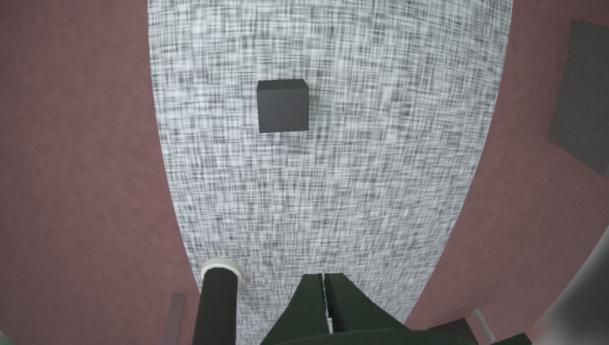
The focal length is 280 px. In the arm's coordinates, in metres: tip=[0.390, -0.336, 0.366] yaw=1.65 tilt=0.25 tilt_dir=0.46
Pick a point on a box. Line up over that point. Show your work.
Box: at (283, 106)
Where the gripper would land: (285, 100)
Offset right in the image ≈ -0.003 m
Offset up in the image ≈ -0.007 m
Image right, in the arm's axes = (cos(yaw), sin(yaw)) = (cos(1.65), sin(1.65)) = (-0.079, 0.997)
Image up, in the arm's axes = (-sin(yaw), cos(yaw)) = (-0.997, -0.079)
Move = offset right × image right + offset up × image up = -0.003 × (-0.079, 0.997) + (-0.007) × (-0.997, -0.079) = (0.007, -0.002) m
Target = tip + move = (0.390, -0.336) + (0.007, -0.002) = (0.397, -0.338) m
Length of the move = √(0.007² + (-0.002)²) = 0.007 m
Lined up already (within 0.02 m)? 0.007 < 0.02, so yes
